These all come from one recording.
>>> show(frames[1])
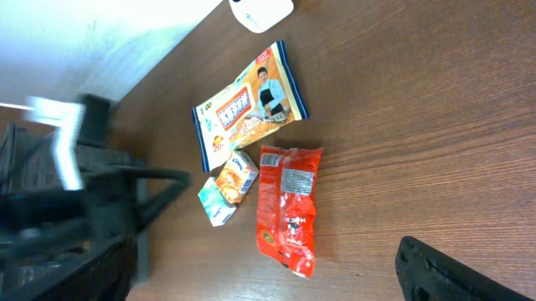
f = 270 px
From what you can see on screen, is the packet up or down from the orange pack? up
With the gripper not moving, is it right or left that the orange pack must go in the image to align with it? left
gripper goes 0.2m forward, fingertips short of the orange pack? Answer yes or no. yes
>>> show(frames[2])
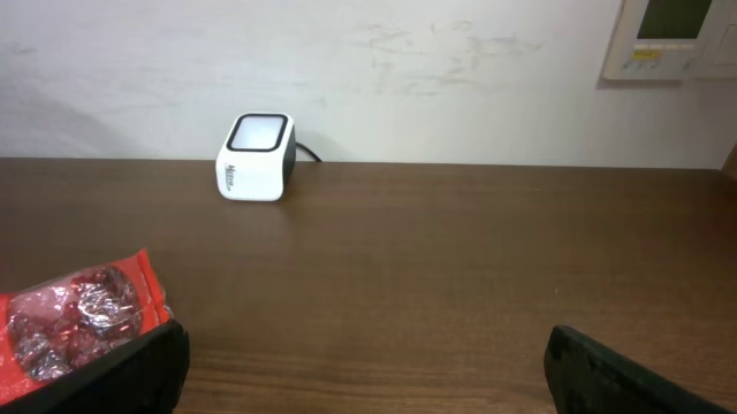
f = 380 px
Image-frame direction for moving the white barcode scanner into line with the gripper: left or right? right
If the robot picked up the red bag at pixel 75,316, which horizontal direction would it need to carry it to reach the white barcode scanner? right
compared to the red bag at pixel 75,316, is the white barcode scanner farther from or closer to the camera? farther
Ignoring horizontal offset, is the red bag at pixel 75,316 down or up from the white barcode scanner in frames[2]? down
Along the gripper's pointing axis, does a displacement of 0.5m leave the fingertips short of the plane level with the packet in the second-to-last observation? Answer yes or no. no
